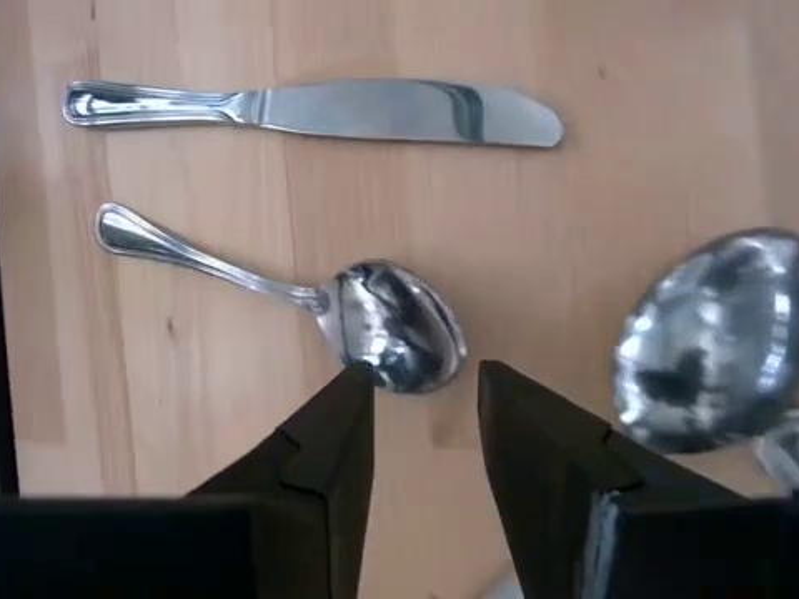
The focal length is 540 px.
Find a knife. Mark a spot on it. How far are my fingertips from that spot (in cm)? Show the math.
Where the fingertips would meet: at (431, 391), depth ≈ 10.9 cm
Knife: at (363, 108), depth ≈ 17.2 cm
Ahead = object depth - fingertip depth = 17.2 - 10.9 = 6.3 cm
Right of the fingertips ≈ -1.5 cm
Down from the fingertips ≈ -7.9 cm
Straight-line distance = √(ahead² + right² + down²) = √(6.3² + (-1.5)² + (-7.9)²) = 10.2 cm
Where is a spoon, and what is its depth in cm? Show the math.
Location: (718, 340)
Edges: (718, 240), (718, 446)
Apparent size = 446 - 240 = 206 px
Actual size ≈ 4.9 cm
Depth = focal length · actual size / apparent size = 540 · 4.9 / 206 = 12.8 cm
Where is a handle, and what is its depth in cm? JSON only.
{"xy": [137, 238], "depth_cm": 22.4}
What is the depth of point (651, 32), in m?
0.138
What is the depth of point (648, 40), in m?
0.139
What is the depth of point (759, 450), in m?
0.131
